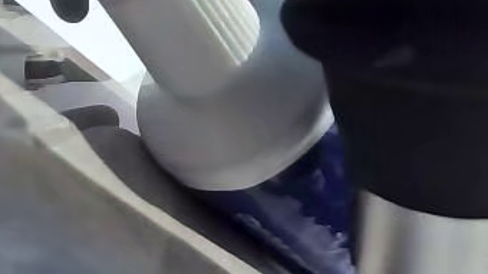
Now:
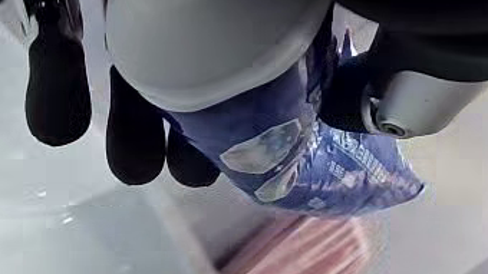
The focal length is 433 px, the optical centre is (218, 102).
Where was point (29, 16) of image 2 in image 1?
moved
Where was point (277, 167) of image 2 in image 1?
on the gripper
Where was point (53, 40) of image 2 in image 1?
moved
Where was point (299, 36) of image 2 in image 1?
moved
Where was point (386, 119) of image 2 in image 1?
on the gripper
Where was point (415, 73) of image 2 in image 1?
on the gripper
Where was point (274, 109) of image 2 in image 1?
on the gripper
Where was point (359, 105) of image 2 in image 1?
on the gripper
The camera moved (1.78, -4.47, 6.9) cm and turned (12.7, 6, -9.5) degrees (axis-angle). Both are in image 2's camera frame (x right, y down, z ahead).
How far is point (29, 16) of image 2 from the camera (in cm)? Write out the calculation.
Same point in image 1: it moved, so can't triangulate
Estimated depth ≈ 13.1 cm
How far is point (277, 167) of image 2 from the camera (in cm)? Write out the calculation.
Same point in image 1: it moves with the camera, so can't triangulate
Estimated depth ≈ 9.7 cm
